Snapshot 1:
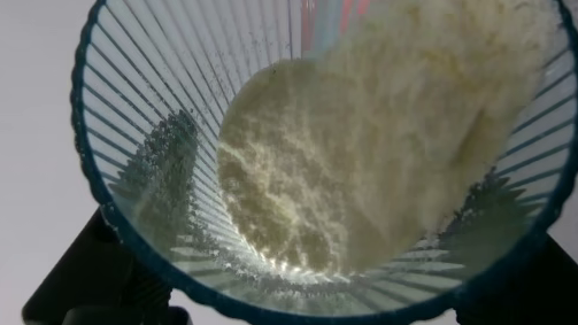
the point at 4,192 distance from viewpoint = 15.4 inches
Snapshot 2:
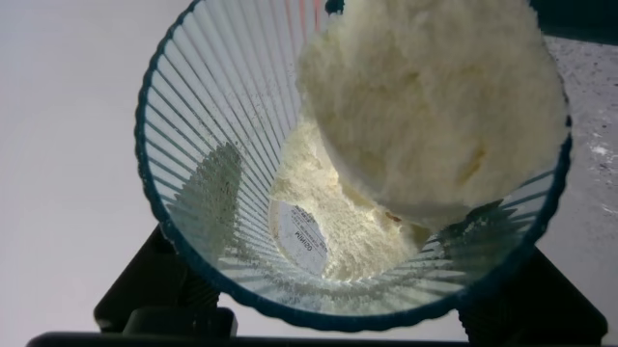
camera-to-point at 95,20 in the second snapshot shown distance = 13.3 inches
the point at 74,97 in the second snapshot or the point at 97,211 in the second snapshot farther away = The point at 97,211 in the second snapshot
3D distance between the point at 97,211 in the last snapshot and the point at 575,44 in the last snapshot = 20.6 inches
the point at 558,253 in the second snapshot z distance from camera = 20.3 inches
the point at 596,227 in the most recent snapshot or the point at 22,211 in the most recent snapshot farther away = The point at 22,211 in the most recent snapshot
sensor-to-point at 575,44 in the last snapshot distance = 8.0 inches
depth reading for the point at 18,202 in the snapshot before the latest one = 15.7 inches
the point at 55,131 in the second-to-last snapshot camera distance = 14.7 inches
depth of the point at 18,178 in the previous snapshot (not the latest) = 15.3 inches
